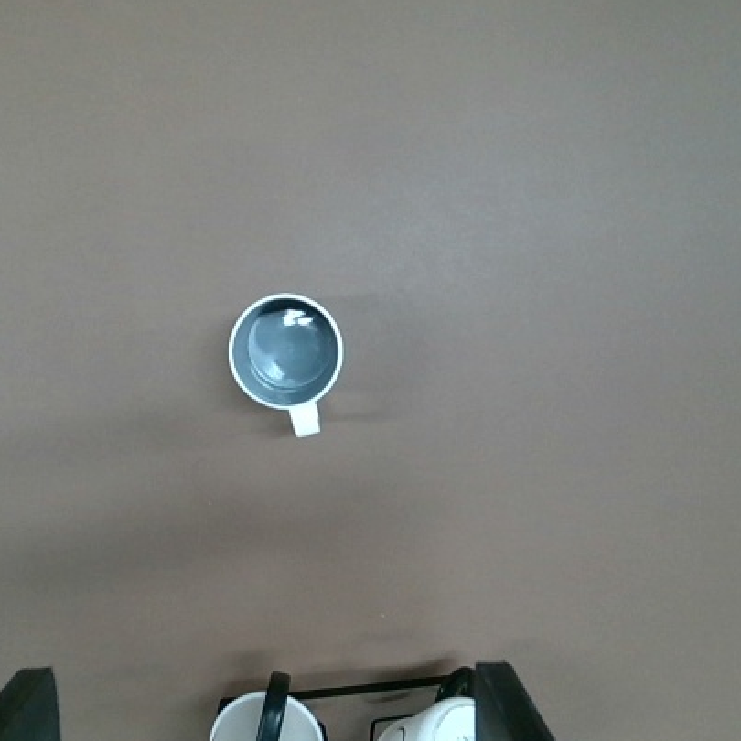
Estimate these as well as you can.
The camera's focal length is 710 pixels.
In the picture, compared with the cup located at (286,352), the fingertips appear lower.
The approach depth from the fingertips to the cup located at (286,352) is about 44.2 cm.
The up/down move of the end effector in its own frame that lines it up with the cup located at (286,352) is 6.6 cm up.
